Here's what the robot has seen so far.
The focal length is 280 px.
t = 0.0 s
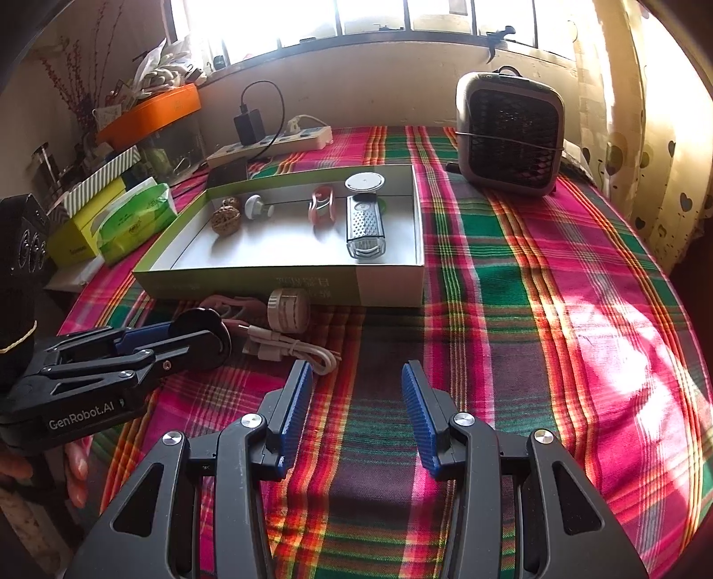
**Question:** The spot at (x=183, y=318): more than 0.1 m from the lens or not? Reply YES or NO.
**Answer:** YES

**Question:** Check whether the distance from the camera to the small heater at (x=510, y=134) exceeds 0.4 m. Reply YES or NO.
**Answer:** NO

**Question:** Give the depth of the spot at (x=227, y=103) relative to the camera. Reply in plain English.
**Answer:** The distance between the lens and the spot at (x=227, y=103) is 0.478 m.

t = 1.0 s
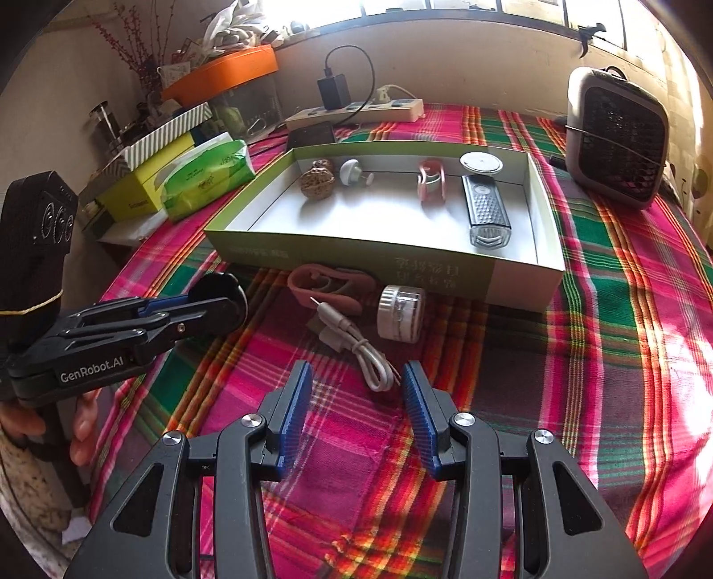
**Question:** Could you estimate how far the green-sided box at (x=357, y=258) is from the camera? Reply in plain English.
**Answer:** Judging by eye, the green-sided box at (x=357, y=258) is 0.149 m from the camera.

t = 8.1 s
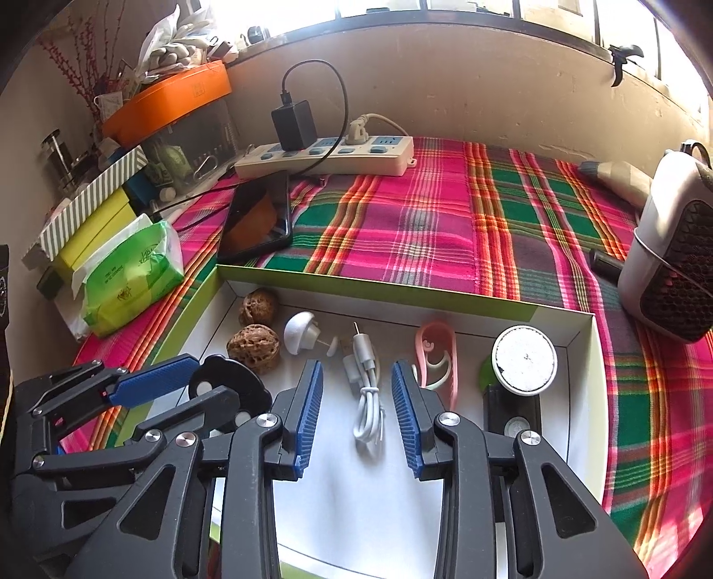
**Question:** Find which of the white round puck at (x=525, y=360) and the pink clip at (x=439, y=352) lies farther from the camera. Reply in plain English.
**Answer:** In this photo, of the white round puck at (x=525, y=360) and the pink clip at (x=439, y=352), the more distant one is the pink clip.

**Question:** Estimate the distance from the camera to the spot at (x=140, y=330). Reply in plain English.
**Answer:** The estimated depth of the spot at (x=140, y=330) from the camera is 0.200 m.

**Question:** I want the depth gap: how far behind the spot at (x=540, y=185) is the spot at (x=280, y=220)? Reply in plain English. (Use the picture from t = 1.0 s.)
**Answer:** Along the optical axis, the spot at (x=280, y=220) lies beyond the spot at (x=540, y=185) by 0.087 m.

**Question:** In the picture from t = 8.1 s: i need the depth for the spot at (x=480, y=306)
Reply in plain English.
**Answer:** The distance from the camera to the spot at (x=480, y=306) is 0.128 m.

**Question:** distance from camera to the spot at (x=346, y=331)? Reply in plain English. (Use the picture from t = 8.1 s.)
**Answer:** Relative to the camera, the spot at (x=346, y=331) sits at a depth of 0.163 m.

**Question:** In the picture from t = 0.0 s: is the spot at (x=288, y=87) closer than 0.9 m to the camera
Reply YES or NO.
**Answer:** YES

